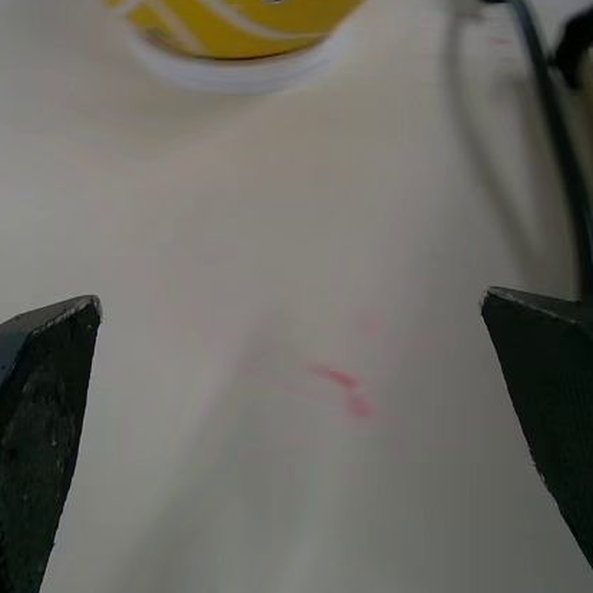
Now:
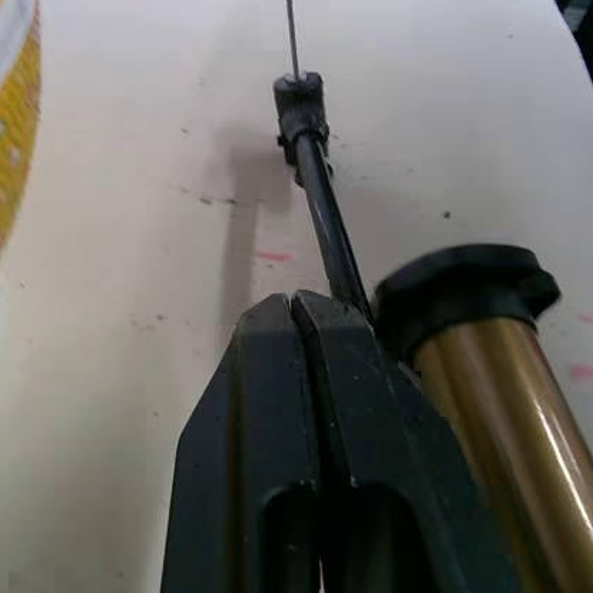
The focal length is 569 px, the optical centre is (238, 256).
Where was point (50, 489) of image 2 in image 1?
[373, 81]
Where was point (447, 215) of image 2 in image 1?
hidden
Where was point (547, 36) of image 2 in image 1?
out of view
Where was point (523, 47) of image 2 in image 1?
out of view
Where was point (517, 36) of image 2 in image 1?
out of view
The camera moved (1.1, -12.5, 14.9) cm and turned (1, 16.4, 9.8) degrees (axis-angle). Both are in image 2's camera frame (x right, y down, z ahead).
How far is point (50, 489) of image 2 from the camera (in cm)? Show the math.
In image 1: (373, 81)
Lens distortion: small
With the camera's turn undone = (373, 81) rotated by (-1, -16.4, -9.8) degrees = (178, 89)
Parallax in y = 89 - 489 = -400 px
Pixels from centre = 89 - 256 = -167 px
Depth = (focal length * move down - pixels from centre * move ahead) / parallax = (569 * (-12.5) - (-167) * 14.9) / (-400) = (-7112.5 - (-2488.3)) / (-400) = -4624.2 / (-400) = 11.6 cm
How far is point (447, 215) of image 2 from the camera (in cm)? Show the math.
In image 1: hidden, so can't triangulate
Depth by eye ≈ 18.6 cm
